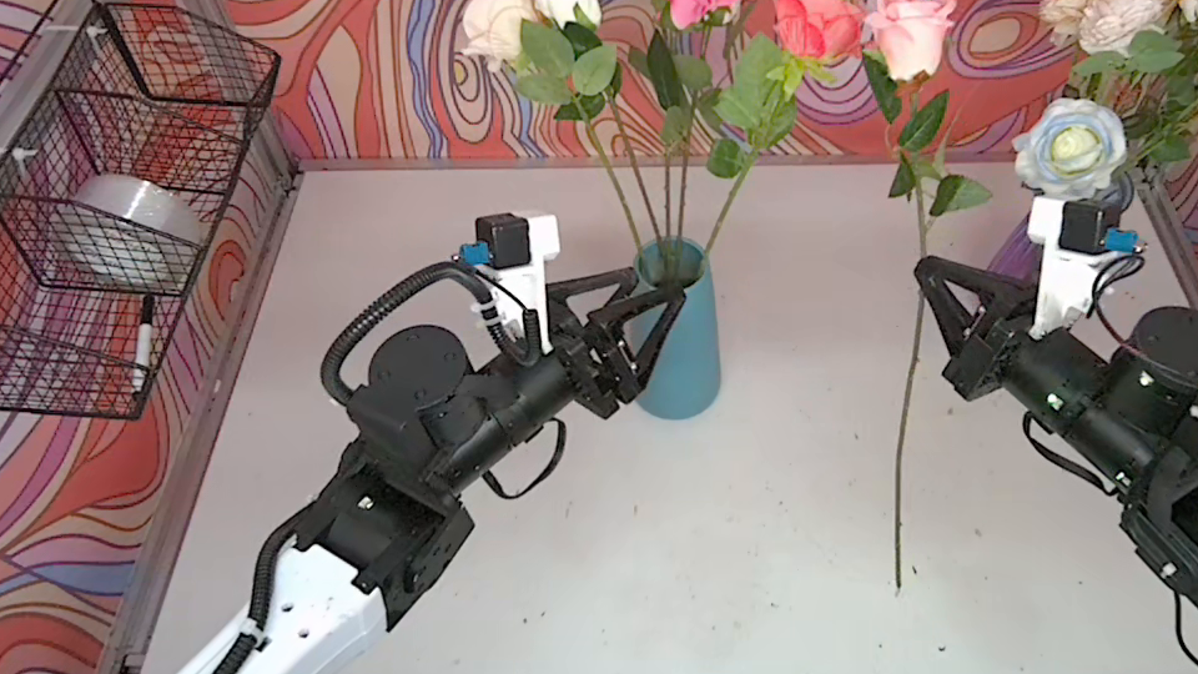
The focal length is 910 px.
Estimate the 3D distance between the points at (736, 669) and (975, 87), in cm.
77.0
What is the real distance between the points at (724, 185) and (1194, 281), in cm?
74.4
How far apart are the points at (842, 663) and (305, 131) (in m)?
0.933
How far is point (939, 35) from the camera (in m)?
0.593
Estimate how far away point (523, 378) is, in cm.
60.4
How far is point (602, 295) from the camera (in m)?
0.688
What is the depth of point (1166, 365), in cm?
50.1
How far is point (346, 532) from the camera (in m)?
0.540
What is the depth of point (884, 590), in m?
0.879
